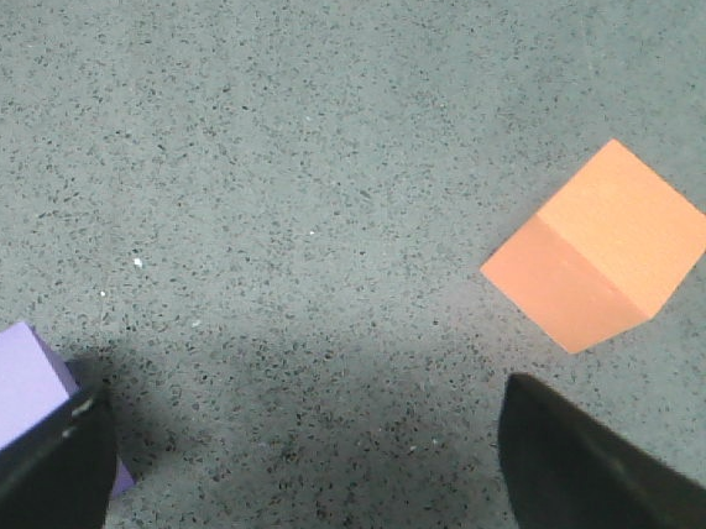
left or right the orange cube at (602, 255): right
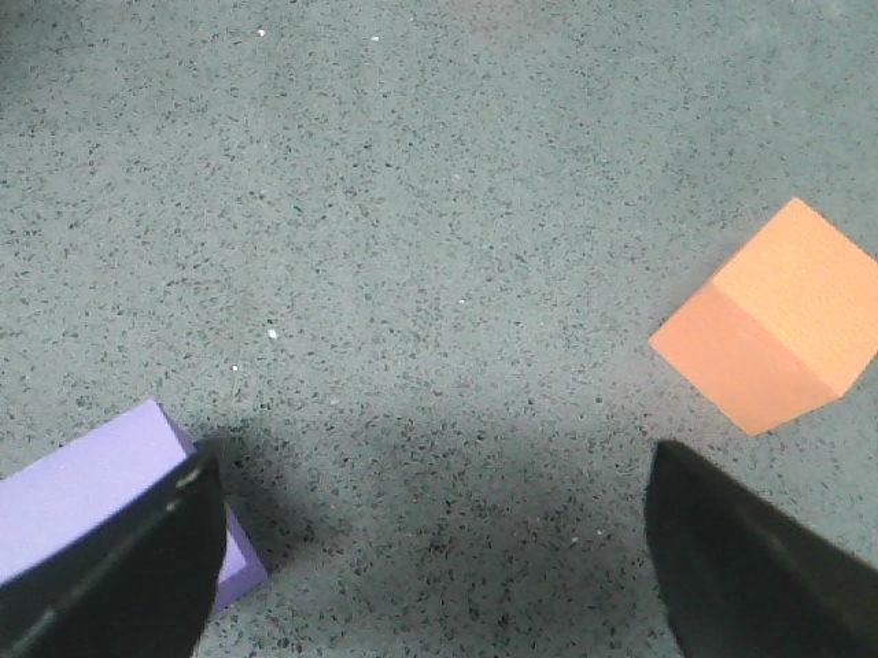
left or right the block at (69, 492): left
